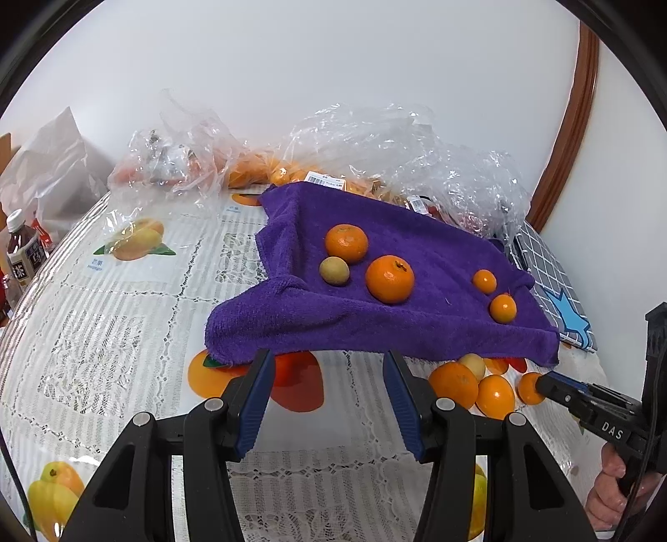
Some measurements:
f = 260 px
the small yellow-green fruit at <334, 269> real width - 2.7 cm
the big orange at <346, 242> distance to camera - 23.6 cm
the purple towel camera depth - 15.0 cm
